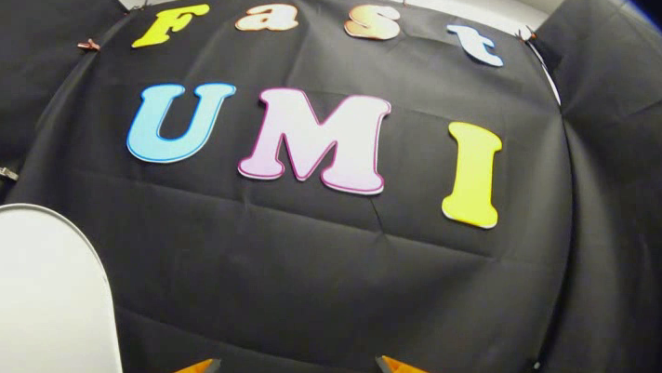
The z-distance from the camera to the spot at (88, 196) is 29.0 inches.
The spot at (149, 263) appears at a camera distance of 25.6 inches.
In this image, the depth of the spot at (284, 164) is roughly 30.3 inches.
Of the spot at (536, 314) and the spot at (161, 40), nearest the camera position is the spot at (536, 314).
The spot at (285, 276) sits 25.4 inches from the camera.
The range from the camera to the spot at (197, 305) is 24.0 inches.
